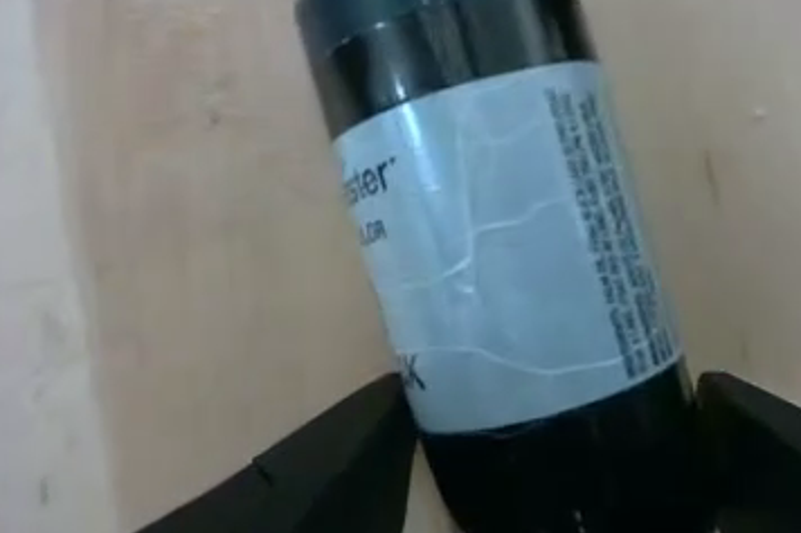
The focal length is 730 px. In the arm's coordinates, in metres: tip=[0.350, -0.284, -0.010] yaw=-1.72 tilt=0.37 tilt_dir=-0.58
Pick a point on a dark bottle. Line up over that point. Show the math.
Dark bottle: pixel (487, 244)
Where the gripper would land: (559, 398)
Error right in the picture ≈ -0.016 m
Error up in the picture ≈ 0.023 m
Picture right, in the arm's axes = (cos(yaw), sin(yaw)) = (cos(-1.72), sin(-1.72)) = (-0.149, -0.989)
Picture up, in the arm's axes = (-sin(yaw), cos(yaw)) = (0.989, -0.149)
Move = error right × picture right + error up × picture up = -0.016 × (-0.149, -0.989) + 0.023 × (0.989, -0.149) = (0.025, 0.012) m
Goal = tip + move = (0.350, -0.284) + (0.025, 0.012) = (0.375, -0.272) m
Length of the move = √(0.025² + 0.012²) = 0.028 m
Lined up to begin with (within 0.02 m)? 0.028 ≥ 0.02, so no
